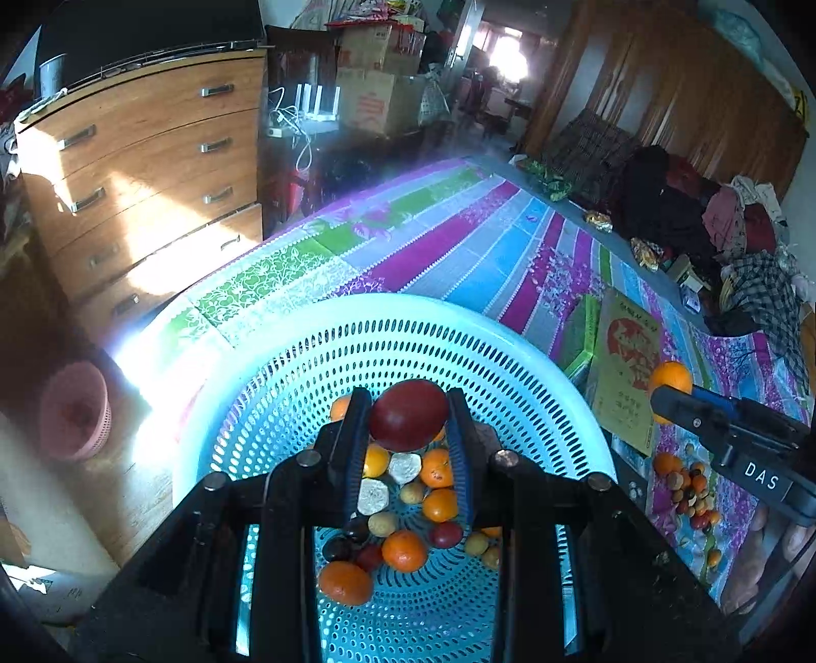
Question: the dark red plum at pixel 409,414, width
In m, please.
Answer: roughly 0.026 m

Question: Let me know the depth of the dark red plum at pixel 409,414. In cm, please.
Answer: roughly 10.8 cm

